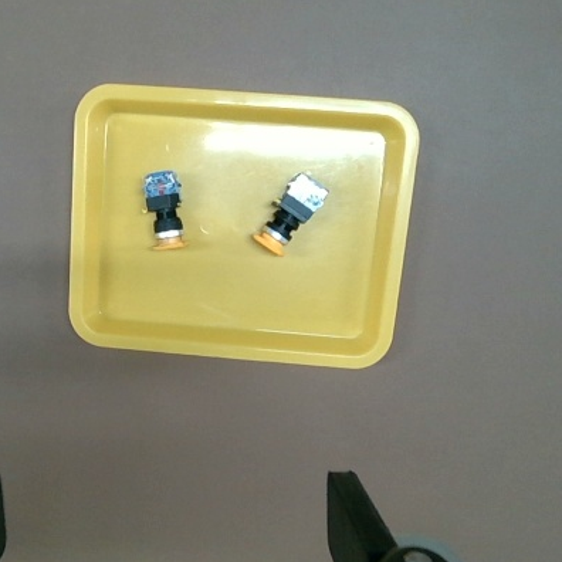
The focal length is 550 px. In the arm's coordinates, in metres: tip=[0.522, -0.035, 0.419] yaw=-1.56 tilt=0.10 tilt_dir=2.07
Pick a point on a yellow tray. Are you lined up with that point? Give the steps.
Yellow tray: pixel (317, 305)
Where the gripper would land: (223, 273)
Gap right in the picture ~ 0.099 m
Gap up in the picture ~ -0.034 m
Picture right, in the arm's axes = (cos(yaw), sin(yaw)) = (cos(-1.56), sin(-1.56)) = (0.011, -1.000)
Picture up, in the arm's axes = (-sin(yaw), cos(yaw)) = (1.000, 0.011)
Move = gap right * picture right + gap up * picture up = 0.099 * (0.011, -1.000) + (-0.034) * (1.000, 0.011) = (-0.033, -0.099) m
New position = tip + move = (0.522, -0.035) + (-0.033, -0.099) = (0.489, -0.134) m
Length of the move = sqrt((-0.033)**2 + (-0.099)**2) = 0.104 m
Lined up (within 0.02 m)? 0.104 >= 0.02, so no
